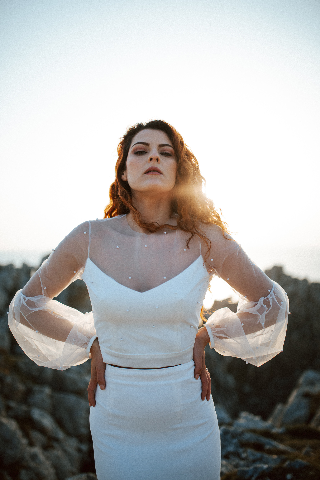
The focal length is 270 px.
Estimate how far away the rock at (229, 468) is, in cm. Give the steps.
Opposite edges: (226, 459), (226, 478)
Physical size ≈ 25.1 cm
Size in pixels = 478 - 459 = 19 px
Distance = focal length * physical size / size in pixels = 270 * 25.1 / 19 = 356.7 cm
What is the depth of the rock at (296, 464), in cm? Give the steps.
Opposite edges: (283, 466), (307, 462)
Physical size ≈ 29.9 cm
Size in pixels = sqrt((307 - 283)^2 + (466 - 462)^2) = 24 px
Distance = focal length * physical size / size in pixels = 270 * 29.9 / 24 = 336.4 cm
